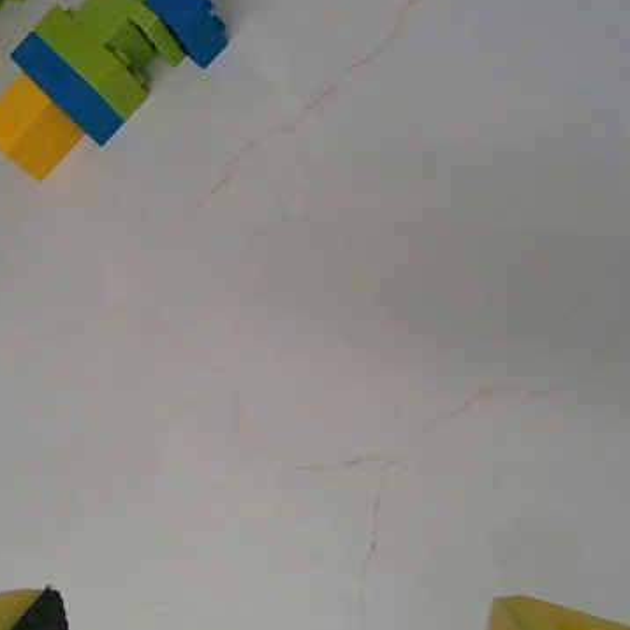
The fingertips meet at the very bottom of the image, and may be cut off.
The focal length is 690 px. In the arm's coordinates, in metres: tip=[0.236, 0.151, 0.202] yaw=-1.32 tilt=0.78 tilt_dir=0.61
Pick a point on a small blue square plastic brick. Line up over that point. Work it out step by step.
Small blue square plastic brick: at (34, 58)
Spot straight below the gripper: (434, 581)
Gap right in the image ≈ -0.185 m
Gap up in the image ≈ 0.259 m
Image right, in the arm's axes = (cos(yaw), sin(yaw)) = (cos(-1.32), sin(-1.32)) = (0.248, -0.969)
Image up, in the arm's axes = (-sin(yaw), cos(yaw)) = (0.969, 0.248)
Move = gap right × image right + gap up × image up = -0.185 × (0.248, -0.969) + 0.259 × (0.969, 0.248) = (0.205, 0.243) m
Goal = tip + move = (0.236, 0.151) + (0.205, 0.243) = (0.441, 0.394) m
Length of the move = √(0.205² + 0.243²) = 0.318 m
Lined up to begin with (within 0.02 m)? 0.318 ≥ 0.02, so no
